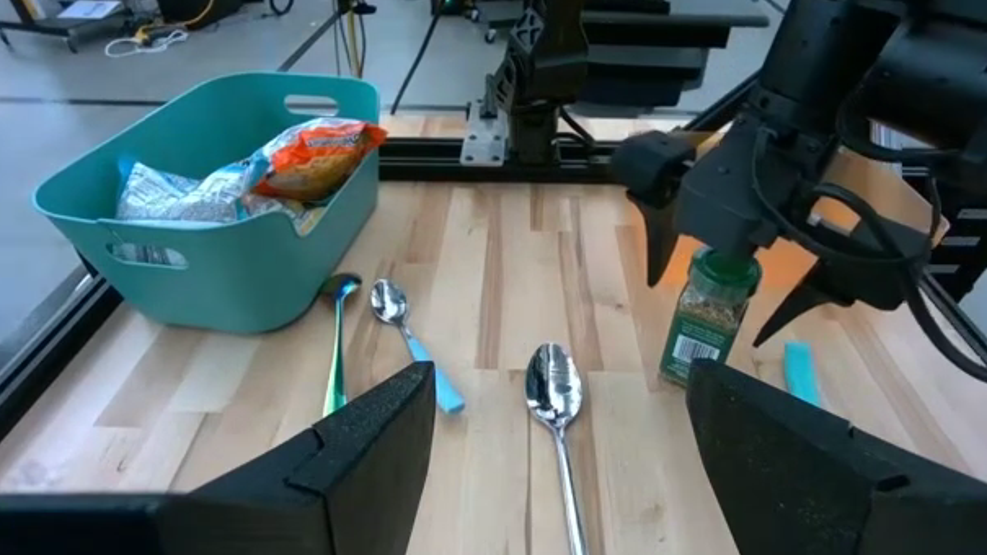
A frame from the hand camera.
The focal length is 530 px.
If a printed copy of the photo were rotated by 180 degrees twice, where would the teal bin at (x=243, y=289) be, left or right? left
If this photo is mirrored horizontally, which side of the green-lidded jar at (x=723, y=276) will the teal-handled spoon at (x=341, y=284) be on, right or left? right
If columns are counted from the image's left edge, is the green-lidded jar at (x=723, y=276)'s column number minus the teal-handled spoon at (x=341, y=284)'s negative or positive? positive
